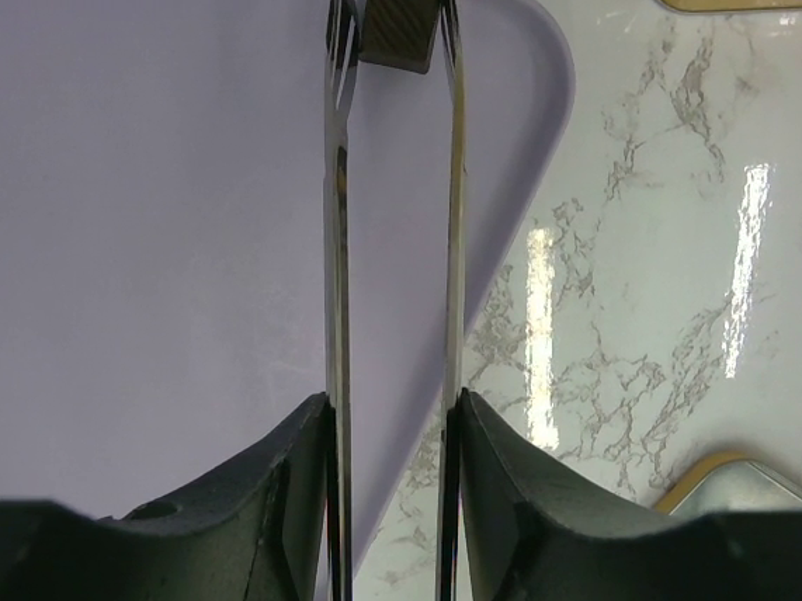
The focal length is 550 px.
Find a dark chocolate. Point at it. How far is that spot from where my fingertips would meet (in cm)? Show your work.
Where the fingertips would meet: at (392, 407), depth ≈ 14.9 cm
Dark chocolate: at (396, 34), depth ≈ 19.0 cm
Forward = object depth - fingertip depth = 19.0 - 14.9 = 4.1 cm
Right of the fingertips ≈ 0.1 cm
Down from the fingertips ≈ -12.4 cm
Distance = √(forward² + right² + down²) = √(4.1² + 0.1² + (-12.4)²) = 13.1 cm
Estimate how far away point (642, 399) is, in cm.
25.6
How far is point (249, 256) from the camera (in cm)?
22.7
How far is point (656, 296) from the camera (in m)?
0.240
